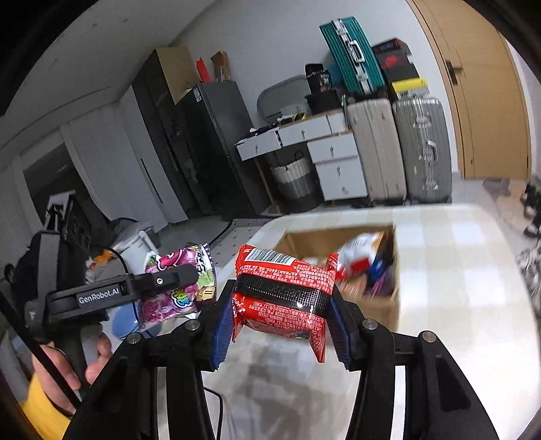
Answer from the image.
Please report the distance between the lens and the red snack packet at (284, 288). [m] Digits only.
0.103
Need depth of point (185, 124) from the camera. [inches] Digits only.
75.6
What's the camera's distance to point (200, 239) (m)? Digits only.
2.290
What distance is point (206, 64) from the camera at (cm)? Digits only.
176.9
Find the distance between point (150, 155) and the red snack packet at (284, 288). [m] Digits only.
3.416
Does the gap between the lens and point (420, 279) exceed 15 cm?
Yes
